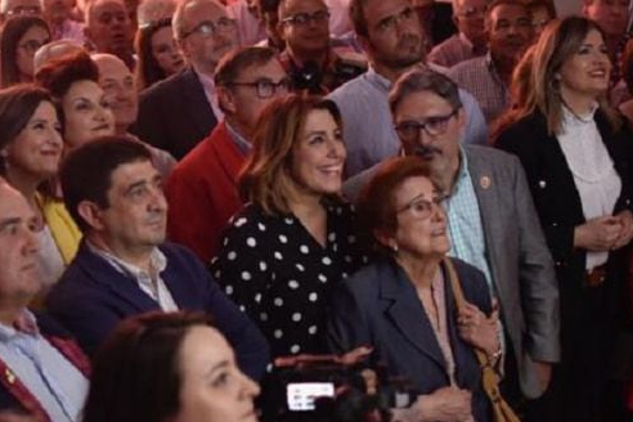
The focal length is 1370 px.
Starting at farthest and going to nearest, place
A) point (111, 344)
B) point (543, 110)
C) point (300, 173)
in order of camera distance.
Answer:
point (543, 110), point (300, 173), point (111, 344)

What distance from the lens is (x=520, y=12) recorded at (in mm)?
5355

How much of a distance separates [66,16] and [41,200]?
12.5ft

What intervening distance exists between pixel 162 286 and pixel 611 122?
1.66 m

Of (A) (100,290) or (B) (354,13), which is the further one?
(B) (354,13)

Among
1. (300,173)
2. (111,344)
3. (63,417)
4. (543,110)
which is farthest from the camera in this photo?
(543,110)

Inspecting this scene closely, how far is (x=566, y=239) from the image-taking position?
3.87 meters

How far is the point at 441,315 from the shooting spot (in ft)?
10.7

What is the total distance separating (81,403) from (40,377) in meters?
0.10

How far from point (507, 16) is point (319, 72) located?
76 cm

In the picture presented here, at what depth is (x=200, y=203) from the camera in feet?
12.6

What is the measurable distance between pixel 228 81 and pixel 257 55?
0.37 feet

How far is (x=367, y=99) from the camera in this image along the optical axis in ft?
14.2

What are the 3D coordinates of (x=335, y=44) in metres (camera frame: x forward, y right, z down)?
(7.05, 0.09, -0.86)

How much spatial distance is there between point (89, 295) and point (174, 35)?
8.56ft

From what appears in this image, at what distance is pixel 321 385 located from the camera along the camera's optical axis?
2.31m

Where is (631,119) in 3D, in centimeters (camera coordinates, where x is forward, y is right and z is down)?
(426, 96, -28)

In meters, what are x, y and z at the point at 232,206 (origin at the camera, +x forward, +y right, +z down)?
(3.85, -0.24, -0.01)

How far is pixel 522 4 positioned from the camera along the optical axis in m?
5.45

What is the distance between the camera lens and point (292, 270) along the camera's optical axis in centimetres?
332

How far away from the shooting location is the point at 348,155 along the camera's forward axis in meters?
4.32

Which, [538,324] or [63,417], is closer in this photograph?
[63,417]
